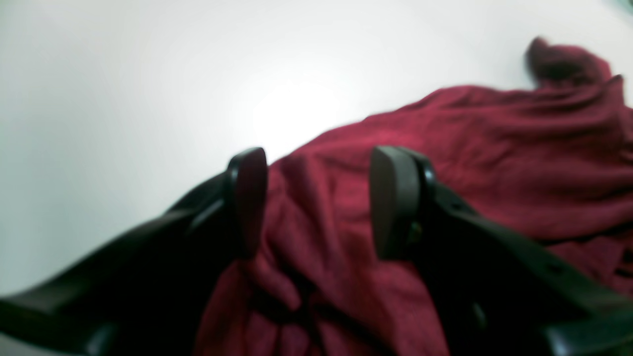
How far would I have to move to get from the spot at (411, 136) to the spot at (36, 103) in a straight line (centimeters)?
Just about 27.3 centimeters.
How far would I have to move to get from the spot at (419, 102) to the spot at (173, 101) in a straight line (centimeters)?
Just about 19.6 centimeters.
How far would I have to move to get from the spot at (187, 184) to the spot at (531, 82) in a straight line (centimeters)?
Just about 32.7 centimeters.
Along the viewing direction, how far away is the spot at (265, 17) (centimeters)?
Looks like 24.2 centimeters.
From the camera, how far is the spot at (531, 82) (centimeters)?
Roughly 26.6 centimeters.
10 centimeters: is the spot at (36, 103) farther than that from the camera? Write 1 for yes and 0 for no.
1
